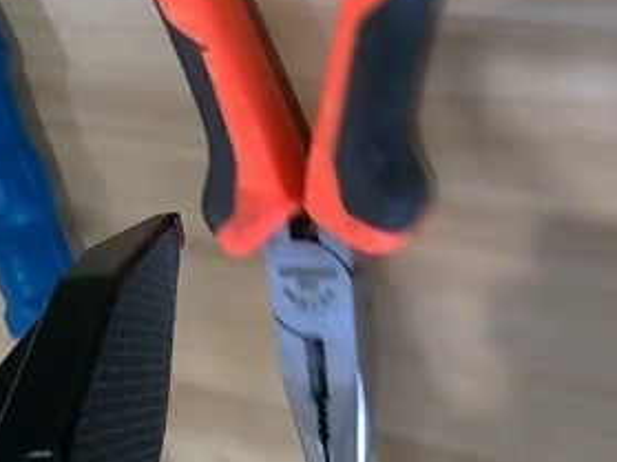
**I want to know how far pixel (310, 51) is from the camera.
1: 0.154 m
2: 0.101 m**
1: 0.154 m

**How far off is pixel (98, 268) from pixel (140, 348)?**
0.011 m

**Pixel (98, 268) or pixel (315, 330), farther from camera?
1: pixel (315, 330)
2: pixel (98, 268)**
1: pixel (315, 330)

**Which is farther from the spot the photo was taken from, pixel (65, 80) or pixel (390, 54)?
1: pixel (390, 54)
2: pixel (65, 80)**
2: pixel (65, 80)

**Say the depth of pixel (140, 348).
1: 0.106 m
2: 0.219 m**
1: 0.106 m

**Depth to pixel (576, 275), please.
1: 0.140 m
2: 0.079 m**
1: 0.140 m

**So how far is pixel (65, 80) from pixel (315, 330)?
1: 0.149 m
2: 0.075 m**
2: 0.075 m

